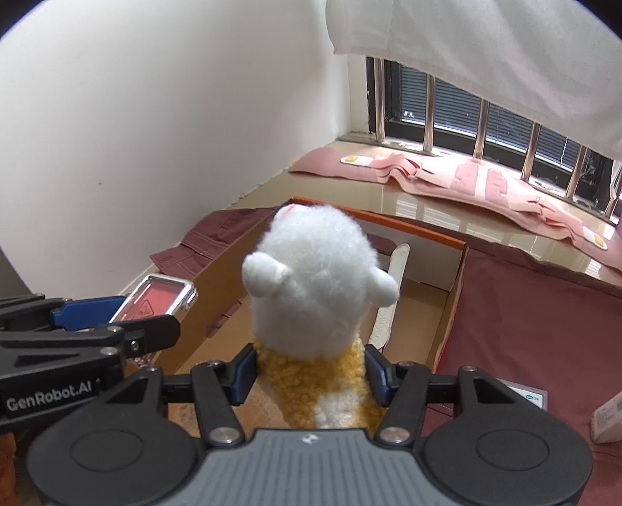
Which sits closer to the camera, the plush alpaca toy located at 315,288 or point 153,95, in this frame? plush alpaca toy located at 315,288
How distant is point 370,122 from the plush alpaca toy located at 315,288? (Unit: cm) 85.2
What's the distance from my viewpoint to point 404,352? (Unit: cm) 27.6
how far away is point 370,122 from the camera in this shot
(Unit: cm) 77.3
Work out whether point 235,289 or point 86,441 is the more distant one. point 235,289
